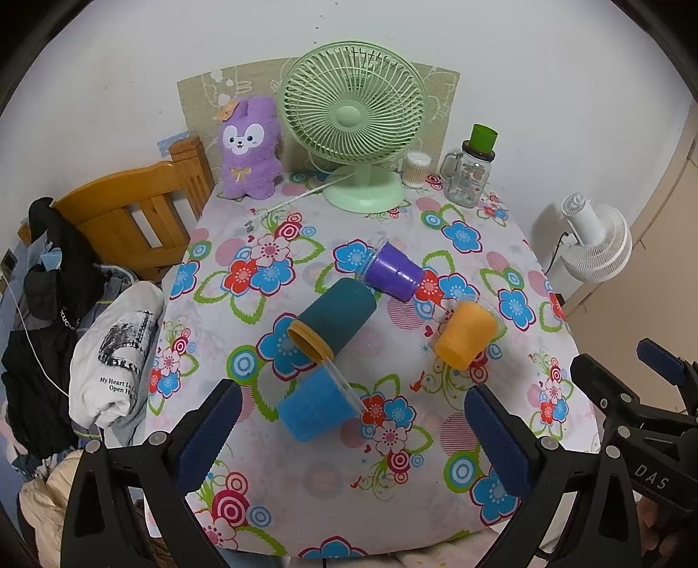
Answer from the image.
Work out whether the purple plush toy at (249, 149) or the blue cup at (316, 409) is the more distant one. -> The purple plush toy
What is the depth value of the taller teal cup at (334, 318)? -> ~320 mm
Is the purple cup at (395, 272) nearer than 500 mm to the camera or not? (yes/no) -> Yes
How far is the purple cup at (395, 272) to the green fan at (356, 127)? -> ~215 mm
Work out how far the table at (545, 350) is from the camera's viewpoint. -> ~358 mm
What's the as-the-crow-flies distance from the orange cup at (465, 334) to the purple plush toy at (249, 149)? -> ~496 mm
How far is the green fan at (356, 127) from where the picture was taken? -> ~316 mm
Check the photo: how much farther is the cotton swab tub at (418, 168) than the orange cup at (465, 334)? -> ~211 mm
